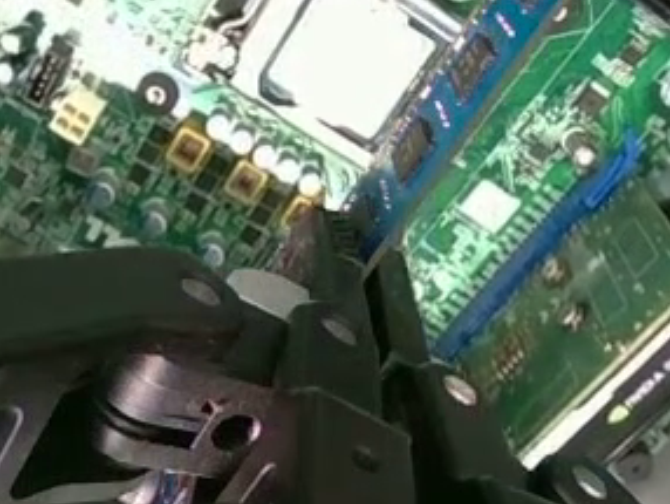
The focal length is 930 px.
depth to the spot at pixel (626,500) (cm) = 12.3
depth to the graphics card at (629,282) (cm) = 21.8
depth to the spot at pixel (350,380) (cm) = 11.7
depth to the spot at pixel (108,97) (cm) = 25.5
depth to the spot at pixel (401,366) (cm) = 13.4
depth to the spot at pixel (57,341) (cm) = 9.4
